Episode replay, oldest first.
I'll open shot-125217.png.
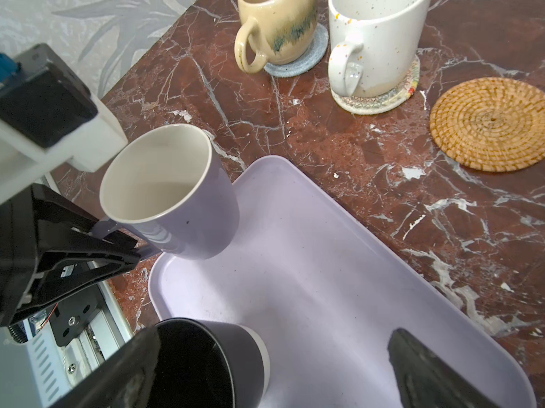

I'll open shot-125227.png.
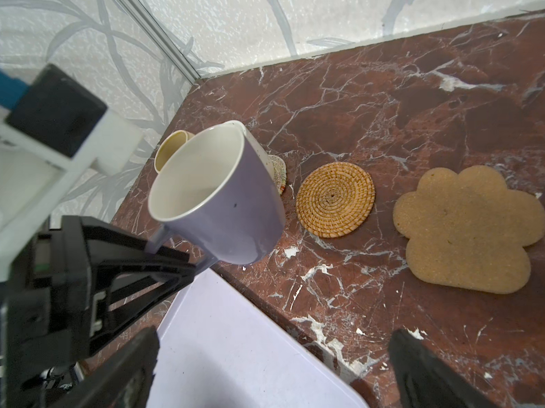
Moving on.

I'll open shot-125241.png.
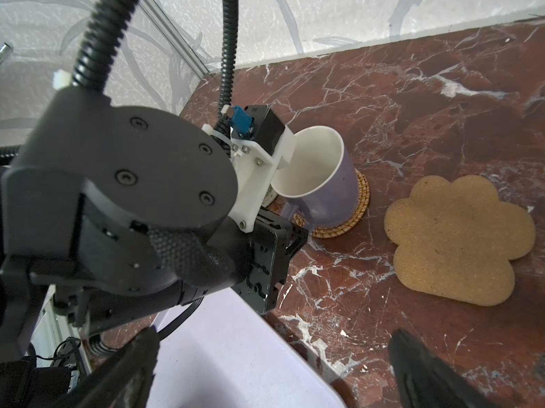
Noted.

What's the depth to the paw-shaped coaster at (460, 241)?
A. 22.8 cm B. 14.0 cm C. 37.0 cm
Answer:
A. 22.8 cm
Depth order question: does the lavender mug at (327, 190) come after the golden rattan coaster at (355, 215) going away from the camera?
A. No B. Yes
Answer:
A. No
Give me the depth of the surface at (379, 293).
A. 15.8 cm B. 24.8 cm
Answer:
B. 24.8 cm
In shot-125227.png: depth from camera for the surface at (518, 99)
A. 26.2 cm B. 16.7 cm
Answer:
A. 26.2 cm
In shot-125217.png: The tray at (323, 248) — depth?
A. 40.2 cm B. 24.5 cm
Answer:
B. 24.5 cm
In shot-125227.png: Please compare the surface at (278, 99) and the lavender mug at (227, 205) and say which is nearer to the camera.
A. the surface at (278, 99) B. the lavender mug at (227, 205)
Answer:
B. the lavender mug at (227, 205)
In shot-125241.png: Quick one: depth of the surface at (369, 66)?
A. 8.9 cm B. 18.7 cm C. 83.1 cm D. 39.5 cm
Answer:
D. 39.5 cm
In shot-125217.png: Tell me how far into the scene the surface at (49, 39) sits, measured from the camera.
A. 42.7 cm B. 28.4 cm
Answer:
A. 42.7 cm
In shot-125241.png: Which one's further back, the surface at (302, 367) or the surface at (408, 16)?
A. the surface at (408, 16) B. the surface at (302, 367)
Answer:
A. the surface at (408, 16)
